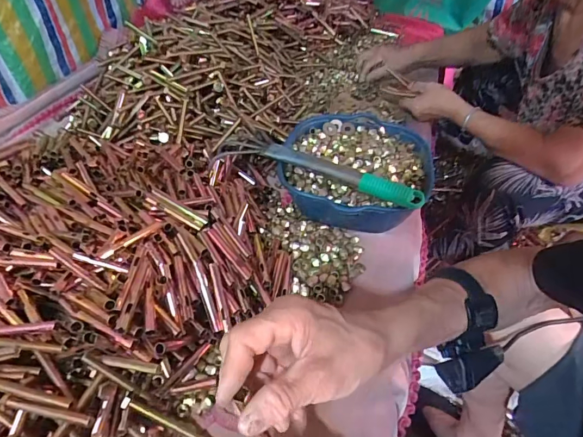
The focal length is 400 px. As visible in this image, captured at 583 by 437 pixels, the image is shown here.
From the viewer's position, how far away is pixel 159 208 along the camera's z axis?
536 mm

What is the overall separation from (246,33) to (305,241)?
556mm

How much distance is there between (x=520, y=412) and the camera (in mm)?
521

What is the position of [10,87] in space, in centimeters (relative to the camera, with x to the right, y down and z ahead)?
(-66.7, -31.1, 95.9)

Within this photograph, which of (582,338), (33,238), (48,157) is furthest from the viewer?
(48,157)

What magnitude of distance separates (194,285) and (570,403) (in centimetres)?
45.1

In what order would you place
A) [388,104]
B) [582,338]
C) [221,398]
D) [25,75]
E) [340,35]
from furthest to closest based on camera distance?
[340,35] → [25,75] → [388,104] → [582,338] → [221,398]

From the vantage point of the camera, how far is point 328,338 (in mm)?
284

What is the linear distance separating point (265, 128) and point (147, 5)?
3.021ft

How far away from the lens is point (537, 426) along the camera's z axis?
1.634ft

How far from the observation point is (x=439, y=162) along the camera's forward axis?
1264mm

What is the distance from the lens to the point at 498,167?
0.68 metres

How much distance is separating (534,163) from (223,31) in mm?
650

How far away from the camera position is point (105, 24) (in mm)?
1194

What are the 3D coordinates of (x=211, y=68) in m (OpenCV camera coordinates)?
(-0.146, -0.274, 0.727)

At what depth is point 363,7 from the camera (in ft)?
4.25

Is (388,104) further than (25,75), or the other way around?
(25,75)

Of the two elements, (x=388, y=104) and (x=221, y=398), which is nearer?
(x=221, y=398)

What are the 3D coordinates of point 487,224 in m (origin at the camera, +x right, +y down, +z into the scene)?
(0.359, 0.011, 0.721)

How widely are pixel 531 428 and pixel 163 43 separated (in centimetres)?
84.4

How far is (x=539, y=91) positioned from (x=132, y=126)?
0.79 metres

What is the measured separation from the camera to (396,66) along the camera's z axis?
3.173ft

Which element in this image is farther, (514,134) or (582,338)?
(514,134)
